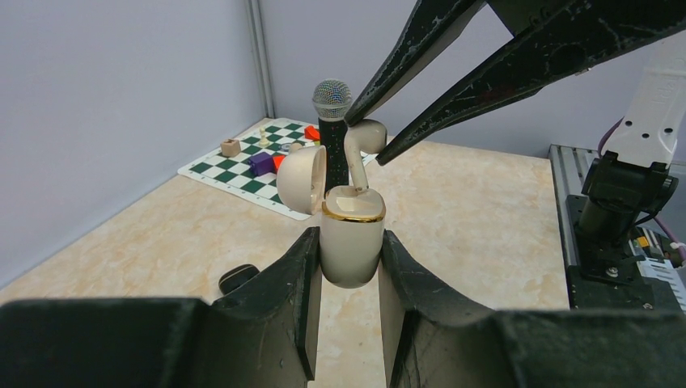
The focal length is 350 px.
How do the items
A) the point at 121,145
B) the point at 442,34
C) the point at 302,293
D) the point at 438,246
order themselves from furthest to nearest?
1. the point at 121,145
2. the point at 438,246
3. the point at 442,34
4. the point at 302,293

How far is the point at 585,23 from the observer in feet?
0.289

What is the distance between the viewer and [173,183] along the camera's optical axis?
26.98 inches

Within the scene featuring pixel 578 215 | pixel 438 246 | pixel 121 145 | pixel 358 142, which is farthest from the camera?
pixel 121 145

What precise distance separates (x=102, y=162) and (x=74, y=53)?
17.4 cm

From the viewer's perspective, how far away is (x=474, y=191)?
0.639 meters

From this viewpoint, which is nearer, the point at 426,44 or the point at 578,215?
the point at 426,44

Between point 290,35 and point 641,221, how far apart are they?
80.1 centimetres

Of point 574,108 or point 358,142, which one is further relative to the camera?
point 574,108

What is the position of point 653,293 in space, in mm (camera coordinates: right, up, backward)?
(373, -121, -424)

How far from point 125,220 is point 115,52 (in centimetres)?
28.3

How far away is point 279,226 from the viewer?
0.568 metres

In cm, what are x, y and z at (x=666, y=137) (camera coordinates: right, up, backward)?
(35.9, 6.4, -39.0)

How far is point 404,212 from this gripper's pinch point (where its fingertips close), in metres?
0.449

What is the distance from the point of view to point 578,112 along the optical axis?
72.9 centimetres

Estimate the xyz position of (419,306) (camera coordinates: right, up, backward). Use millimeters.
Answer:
(15, -23, -72)

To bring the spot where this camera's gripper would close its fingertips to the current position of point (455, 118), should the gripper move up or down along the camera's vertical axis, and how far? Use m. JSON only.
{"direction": "up", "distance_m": 0.046}

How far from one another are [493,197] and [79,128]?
69.8 cm

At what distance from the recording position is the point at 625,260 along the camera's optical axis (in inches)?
18.11

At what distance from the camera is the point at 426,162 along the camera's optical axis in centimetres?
72.7

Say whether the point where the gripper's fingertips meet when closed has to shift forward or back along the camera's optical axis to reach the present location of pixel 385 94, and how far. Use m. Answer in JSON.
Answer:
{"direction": "back", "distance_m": 0.019}

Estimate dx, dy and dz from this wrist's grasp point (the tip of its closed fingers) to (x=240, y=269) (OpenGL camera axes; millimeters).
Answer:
(-141, -80, -308)

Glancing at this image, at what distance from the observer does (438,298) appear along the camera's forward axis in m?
0.077

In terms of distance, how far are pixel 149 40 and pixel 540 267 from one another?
2.466ft

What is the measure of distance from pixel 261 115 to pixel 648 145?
0.846 metres

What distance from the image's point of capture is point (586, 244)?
0.497 m

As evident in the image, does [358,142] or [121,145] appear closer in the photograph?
[358,142]
